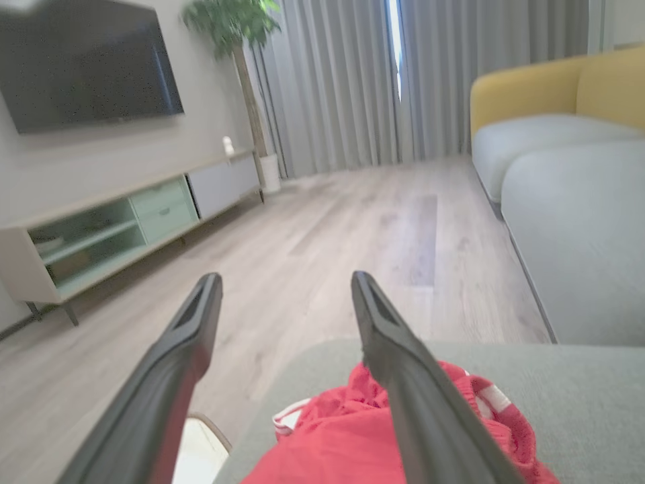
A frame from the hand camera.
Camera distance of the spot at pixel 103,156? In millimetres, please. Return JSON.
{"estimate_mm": 1856}
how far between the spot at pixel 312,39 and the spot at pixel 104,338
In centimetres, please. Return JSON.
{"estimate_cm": 332}
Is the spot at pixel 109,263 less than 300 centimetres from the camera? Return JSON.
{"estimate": true}
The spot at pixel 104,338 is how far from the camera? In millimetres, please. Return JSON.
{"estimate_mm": 1236}
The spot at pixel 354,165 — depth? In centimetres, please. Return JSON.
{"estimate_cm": 372}
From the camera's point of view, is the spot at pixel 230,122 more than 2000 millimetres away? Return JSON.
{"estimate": true}
